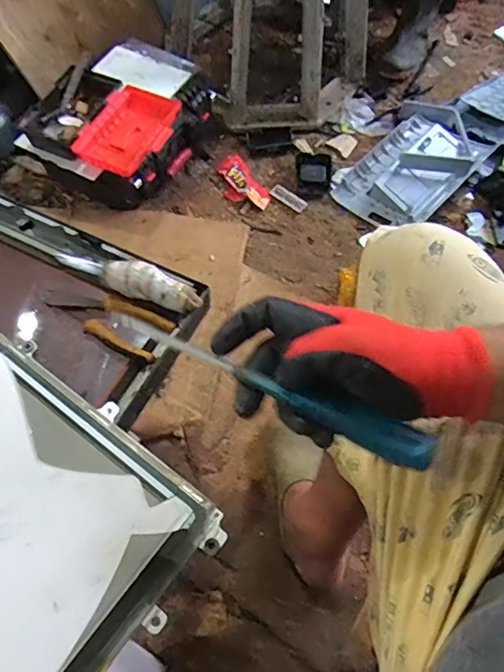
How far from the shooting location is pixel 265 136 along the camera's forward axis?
1126 mm

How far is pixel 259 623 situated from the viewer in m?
0.685

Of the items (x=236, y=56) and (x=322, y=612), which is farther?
(x=236, y=56)

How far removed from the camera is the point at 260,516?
76.8 centimetres

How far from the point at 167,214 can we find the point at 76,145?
217 mm

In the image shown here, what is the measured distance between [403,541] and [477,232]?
82.0 cm

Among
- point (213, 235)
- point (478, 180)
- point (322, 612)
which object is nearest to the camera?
point (322, 612)

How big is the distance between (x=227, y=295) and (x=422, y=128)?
24.59 inches

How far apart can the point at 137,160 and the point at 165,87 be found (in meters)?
0.228

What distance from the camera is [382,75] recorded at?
3.963ft

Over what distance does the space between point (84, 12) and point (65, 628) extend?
1.215 meters

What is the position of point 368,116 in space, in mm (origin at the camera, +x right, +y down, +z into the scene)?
(282, -529, 1189)

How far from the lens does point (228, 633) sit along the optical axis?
67.6 cm

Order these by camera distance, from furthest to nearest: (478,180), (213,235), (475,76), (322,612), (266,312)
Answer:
1. (475,76)
2. (478,180)
3. (213,235)
4. (322,612)
5. (266,312)

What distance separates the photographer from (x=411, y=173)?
40.87 inches

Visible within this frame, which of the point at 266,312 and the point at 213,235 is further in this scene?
the point at 213,235

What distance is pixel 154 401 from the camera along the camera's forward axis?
814 millimetres

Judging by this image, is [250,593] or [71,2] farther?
[71,2]

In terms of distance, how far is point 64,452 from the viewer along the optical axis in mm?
427

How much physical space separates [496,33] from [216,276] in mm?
1080

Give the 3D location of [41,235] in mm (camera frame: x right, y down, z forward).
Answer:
(-272, -129, 635)

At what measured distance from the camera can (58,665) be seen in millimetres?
354

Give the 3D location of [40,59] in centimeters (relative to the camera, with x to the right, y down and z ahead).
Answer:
(-45.5, -59.5, 105.8)
